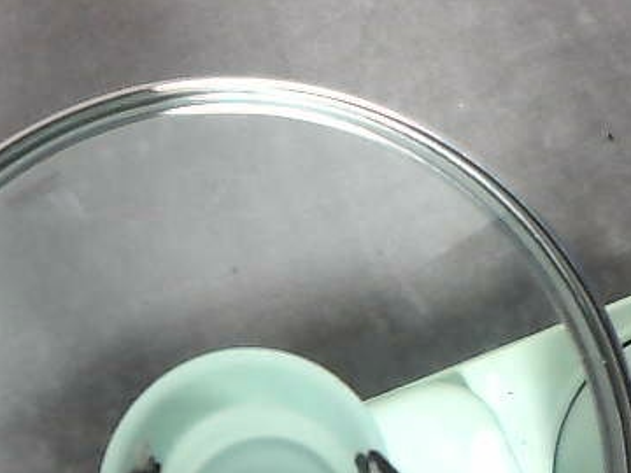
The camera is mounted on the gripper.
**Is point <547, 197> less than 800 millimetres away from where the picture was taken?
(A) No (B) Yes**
B

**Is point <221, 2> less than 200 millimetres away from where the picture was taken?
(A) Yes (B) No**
B

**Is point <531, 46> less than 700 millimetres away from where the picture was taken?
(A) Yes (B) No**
A

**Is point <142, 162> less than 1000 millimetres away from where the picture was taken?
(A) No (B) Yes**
B

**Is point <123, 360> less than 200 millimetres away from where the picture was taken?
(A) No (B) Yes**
A

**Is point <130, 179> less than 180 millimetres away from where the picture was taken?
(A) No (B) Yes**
A

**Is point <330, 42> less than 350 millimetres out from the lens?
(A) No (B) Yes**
A

